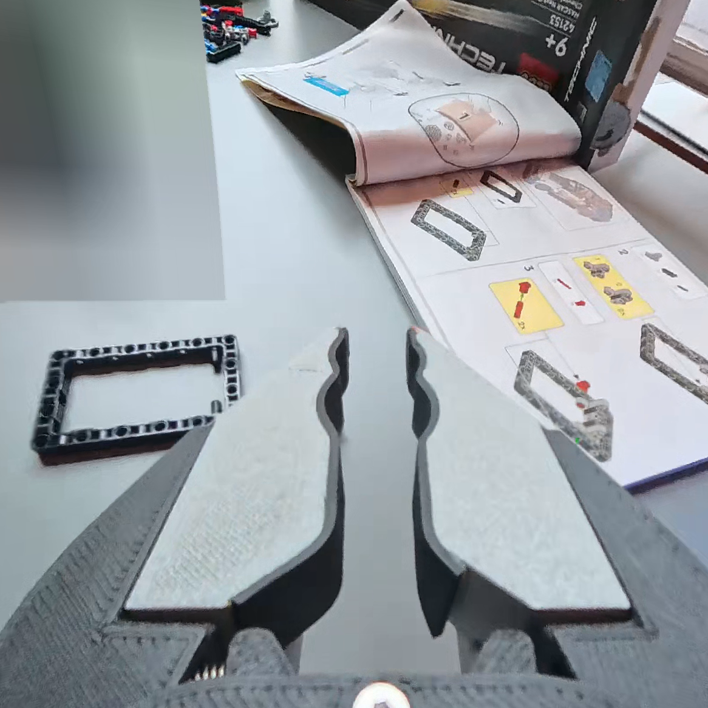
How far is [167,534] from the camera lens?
0.074 meters

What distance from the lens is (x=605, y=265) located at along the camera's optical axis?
0.318 m

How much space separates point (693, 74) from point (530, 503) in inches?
17.79

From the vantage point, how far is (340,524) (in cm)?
7.8

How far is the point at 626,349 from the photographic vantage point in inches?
10.66

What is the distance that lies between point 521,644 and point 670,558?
2.8cm

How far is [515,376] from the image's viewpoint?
254mm

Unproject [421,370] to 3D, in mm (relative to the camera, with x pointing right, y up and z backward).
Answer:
(17, -5, -116)

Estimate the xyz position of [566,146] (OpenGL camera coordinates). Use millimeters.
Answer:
(169, 160, -383)

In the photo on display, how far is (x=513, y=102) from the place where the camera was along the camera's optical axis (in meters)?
0.382

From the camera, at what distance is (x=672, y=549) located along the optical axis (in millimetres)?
68

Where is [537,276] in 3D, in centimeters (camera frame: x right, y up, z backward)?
(11.9, 4.7, -30.6)

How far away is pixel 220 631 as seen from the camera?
2.42 inches

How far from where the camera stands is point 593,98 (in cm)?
36.8
